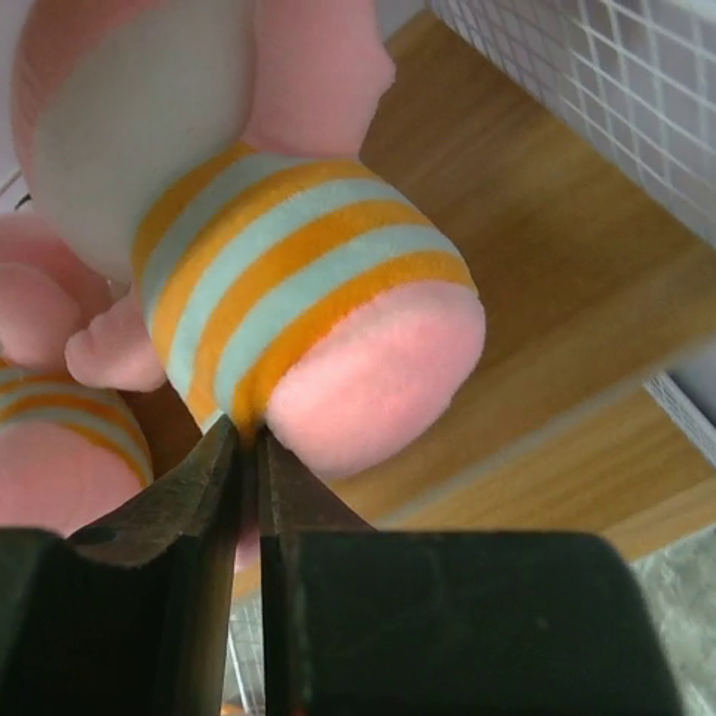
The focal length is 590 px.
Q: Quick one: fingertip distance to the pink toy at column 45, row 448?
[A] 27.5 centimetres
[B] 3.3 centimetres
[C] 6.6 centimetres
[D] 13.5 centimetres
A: C
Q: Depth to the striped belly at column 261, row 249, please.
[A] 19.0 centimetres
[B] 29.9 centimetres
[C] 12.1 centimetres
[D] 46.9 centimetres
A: C
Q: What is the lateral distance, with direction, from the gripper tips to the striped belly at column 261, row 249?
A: right by 0.3 centimetres
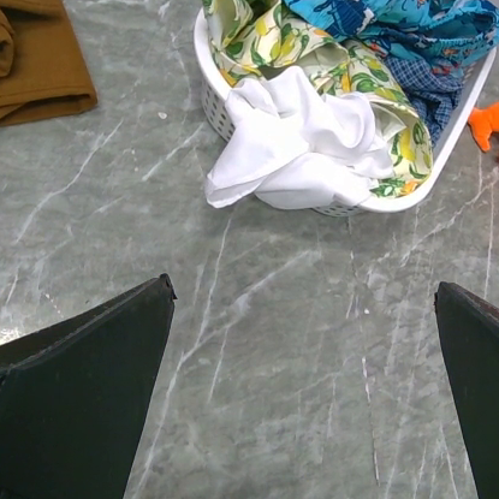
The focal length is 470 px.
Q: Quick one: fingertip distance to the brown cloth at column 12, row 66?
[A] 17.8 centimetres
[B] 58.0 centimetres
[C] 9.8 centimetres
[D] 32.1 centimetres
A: D
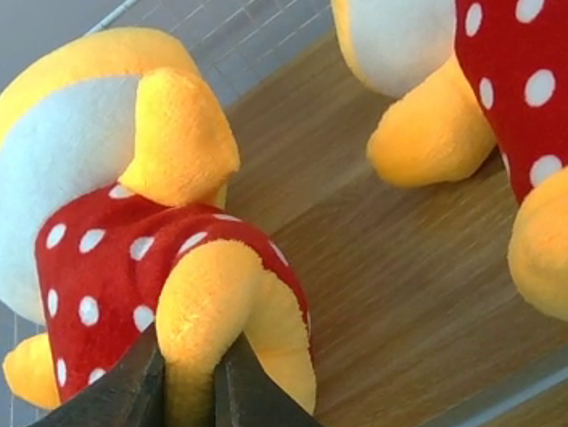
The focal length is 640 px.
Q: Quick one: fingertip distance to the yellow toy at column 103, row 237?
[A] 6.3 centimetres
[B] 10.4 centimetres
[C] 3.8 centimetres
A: C
